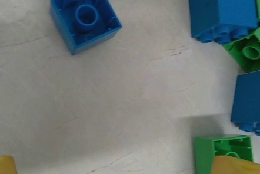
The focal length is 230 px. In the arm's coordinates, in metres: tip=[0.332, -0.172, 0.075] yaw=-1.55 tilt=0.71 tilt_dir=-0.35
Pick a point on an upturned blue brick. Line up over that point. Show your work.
Upturned blue brick: pixel (86, 17)
Going straight down, the gripper lands at: (86, 154)
Error right in the picture ≈ -0.006 m
Error up in the picture ≈ 0.083 m
Picture right, in the arm's axes = (cos(yaw), sin(yaw)) = (cos(-1.55), sin(-1.55)) = (0.021, -1.000)
Picture up, in the arm's axes = (-sin(yaw), cos(yaw)) = (1.000, 0.021)
Move = error right × picture right + error up × picture up = -0.006 × (0.021, -1.000) + 0.083 × (1.000, 0.021) = (0.083, 0.008) m
New position = tip + move = (0.332, -0.172) + (0.083, 0.008) = (0.415, -0.164) m
Distance to move = √(0.083² + 0.008²) = 0.083 m
Lined up before moving (within 0.02 m)? 0.083 ≥ 0.02, so no
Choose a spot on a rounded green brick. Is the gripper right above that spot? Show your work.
Rounded green brick: pixel (255, 46)
Going straight down, the gripper lands at: (86, 154)
Error right in the picture ≈ 0.117 m
Error up in the picture ≈ 0.074 m
Picture right, in the arm's axes = (cos(yaw), sin(yaw)) = (cos(-1.55), sin(-1.55)) = (0.021, -1.000)
Picture up, in the arm's axes = (-sin(yaw), cos(yaw)) = (1.000, 0.021)
Move = error right × picture right + error up × picture up = 0.117 × (0.021, -1.000) + 0.074 × (1.000, 0.021) = (0.076, -0.115) m
New position = tip + move = (0.332, -0.172) + (0.076, -0.115) = (0.408, -0.287) m
Distance to move = √(0.076² + (-0.115)²) = 0.138 m
Lined up (within 0.02 m)? 0.138 ≥ 0.02, so no
